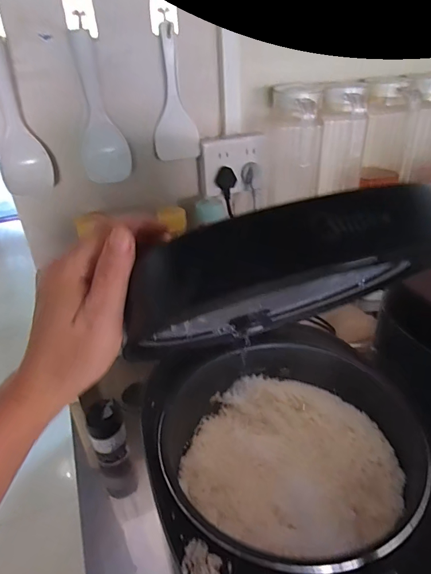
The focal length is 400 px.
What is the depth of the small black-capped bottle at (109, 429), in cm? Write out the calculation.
Opposite edges: (100, 399), (114, 466)
True size ≈ 9.5 cm
Apparent size = sqrt((114 - 100)^2 + (466 - 399)^2) = 68 px
Depth = focal length * true size / apparent size = 400 * 9.5 / 68 = 55.9 cm
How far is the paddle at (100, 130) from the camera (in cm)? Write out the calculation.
Opposite edges: (74, 30), (112, 183)
True size ≈ 21.5 cm
Apparent size = sqrt((112 - 74)^2 + (183 - 30)^2) = 158 px
Depth = focal length * true size / apparent size = 400 * 21.5 / 158 = 54.4 cm
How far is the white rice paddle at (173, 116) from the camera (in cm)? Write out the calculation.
Opposite edges: (167, 20), (175, 161)
True size ≈ 20.7 cm
Apparent size = sqrt((175 - 167)^2 + (161 - 20)^2) = 141 px
Depth = focal length * true size / apparent size = 400 * 20.7 / 141 = 58.7 cm
